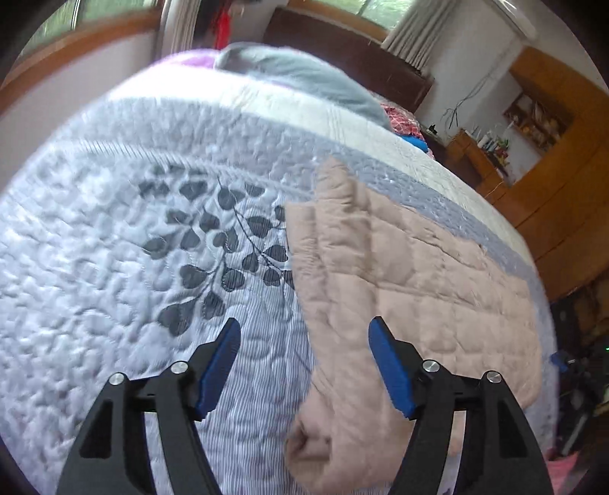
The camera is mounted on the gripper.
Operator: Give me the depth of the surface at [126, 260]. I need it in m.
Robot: 0.148 m
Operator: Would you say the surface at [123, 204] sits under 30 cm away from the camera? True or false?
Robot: true
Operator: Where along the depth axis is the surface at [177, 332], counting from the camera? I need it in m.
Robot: 0.142 m
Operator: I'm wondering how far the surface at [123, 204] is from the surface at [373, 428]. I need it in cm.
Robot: 26.7 cm
